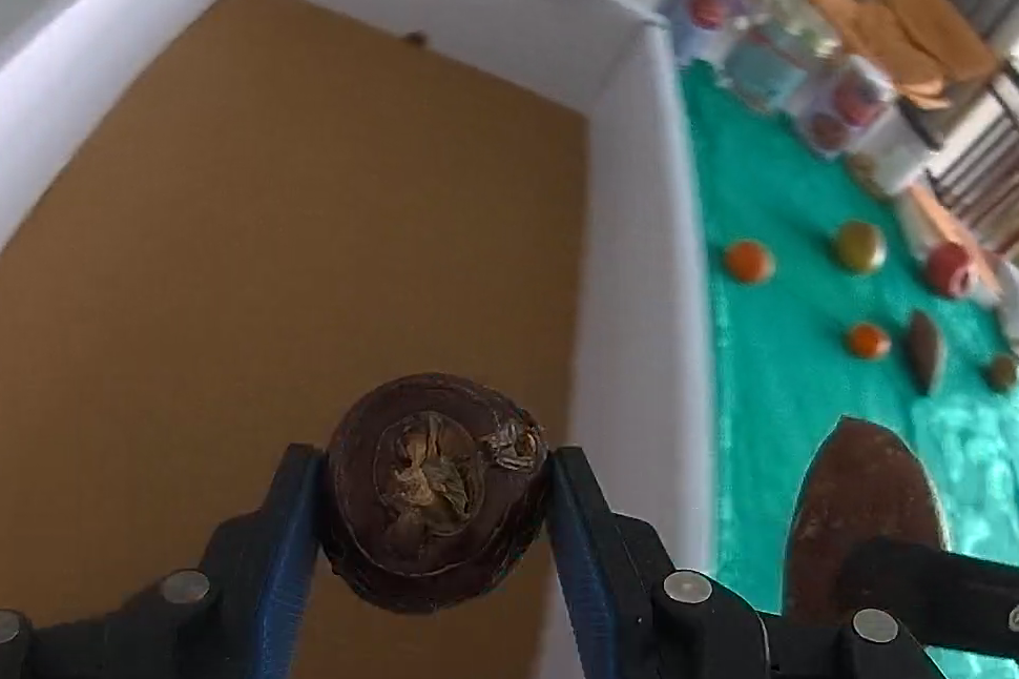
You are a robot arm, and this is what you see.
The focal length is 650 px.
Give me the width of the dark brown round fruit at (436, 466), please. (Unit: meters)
0.037m
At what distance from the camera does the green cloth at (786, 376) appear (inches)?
16.2in
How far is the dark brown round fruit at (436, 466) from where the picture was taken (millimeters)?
106mm
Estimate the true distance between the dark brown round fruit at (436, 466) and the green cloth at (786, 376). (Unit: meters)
0.398m
